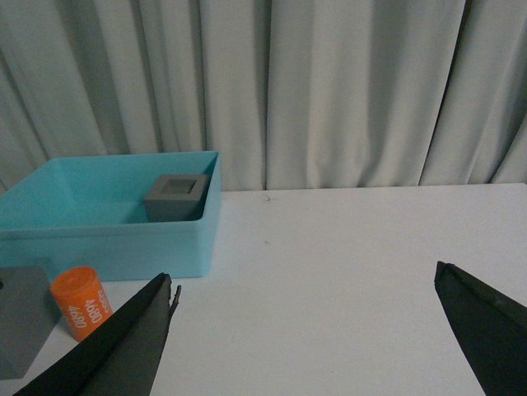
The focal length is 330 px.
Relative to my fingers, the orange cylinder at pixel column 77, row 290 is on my left.
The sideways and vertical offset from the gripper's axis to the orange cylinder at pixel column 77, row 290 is 209 millimetres to the left and 187 millimetres down.
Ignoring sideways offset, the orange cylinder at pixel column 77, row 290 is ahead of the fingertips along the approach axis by 178 millimetres.
